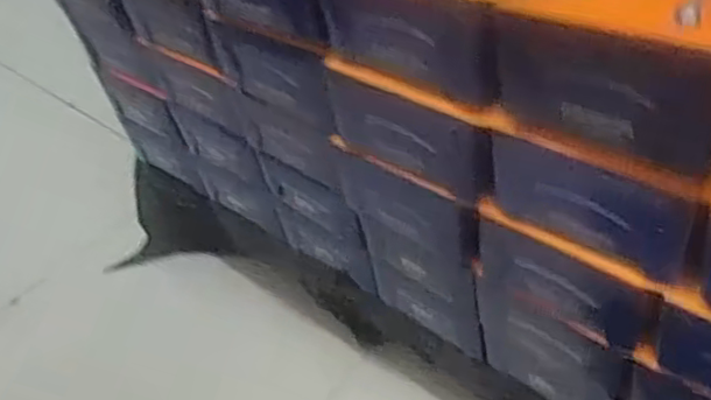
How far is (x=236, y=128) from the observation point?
24.48 inches

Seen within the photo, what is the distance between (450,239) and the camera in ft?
1.553

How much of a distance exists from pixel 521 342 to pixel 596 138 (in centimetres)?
20.4

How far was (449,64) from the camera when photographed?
1.213 feet

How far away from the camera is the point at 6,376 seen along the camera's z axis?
98.9cm

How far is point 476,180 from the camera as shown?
1.334 feet

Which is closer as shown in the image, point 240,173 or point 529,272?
point 529,272

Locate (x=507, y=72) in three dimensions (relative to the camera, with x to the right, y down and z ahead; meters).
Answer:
(0.072, -0.060, 0.341)

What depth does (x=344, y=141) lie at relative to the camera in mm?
488

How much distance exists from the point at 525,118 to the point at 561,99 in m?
0.028

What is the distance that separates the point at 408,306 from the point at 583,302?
20.7 centimetres

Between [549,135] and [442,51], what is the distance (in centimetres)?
7.0

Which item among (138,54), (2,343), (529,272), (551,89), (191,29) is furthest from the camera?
(2,343)

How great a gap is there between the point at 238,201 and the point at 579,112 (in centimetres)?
45.5

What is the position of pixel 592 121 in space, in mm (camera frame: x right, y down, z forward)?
(107, -35, 319)

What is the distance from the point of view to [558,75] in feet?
1.044

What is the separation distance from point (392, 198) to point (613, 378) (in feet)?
0.601

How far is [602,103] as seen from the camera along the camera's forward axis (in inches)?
12.20

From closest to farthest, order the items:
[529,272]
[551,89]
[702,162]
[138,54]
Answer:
[702,162] < [551,89] < [529,272] < [138,54]

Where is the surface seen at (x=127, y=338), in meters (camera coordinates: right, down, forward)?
(-0.293, 0.182, 1.038)

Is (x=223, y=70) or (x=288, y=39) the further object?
(x=223, y=70)

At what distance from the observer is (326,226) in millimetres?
617

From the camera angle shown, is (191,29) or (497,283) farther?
(191,29)
